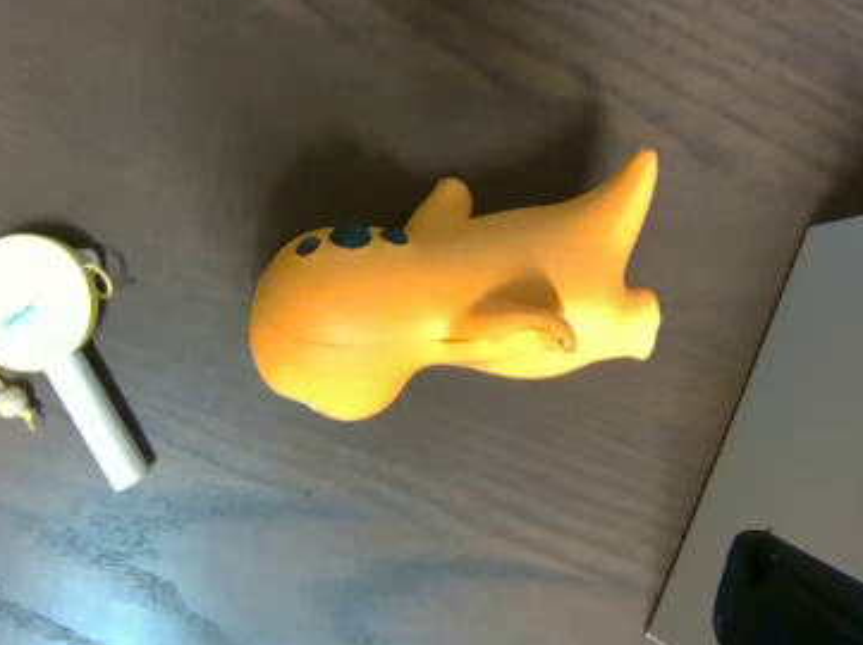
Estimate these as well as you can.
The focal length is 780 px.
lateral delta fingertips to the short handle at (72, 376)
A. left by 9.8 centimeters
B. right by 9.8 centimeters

A. left by 9.8 centimeters

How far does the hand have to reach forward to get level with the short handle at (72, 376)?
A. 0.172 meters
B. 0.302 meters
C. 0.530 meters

A. 0.172 meters

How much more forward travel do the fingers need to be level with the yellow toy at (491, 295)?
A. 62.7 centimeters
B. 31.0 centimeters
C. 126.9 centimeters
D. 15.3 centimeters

D. 15.3 centimeters

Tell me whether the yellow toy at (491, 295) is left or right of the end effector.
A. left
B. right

B. right

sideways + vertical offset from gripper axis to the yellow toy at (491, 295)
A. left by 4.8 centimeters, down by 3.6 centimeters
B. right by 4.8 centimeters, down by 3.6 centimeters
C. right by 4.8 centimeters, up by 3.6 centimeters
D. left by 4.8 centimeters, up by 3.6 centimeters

B. right by 4.8 centimeters, down by 3.6 centimeters

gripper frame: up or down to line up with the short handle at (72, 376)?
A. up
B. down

B. down

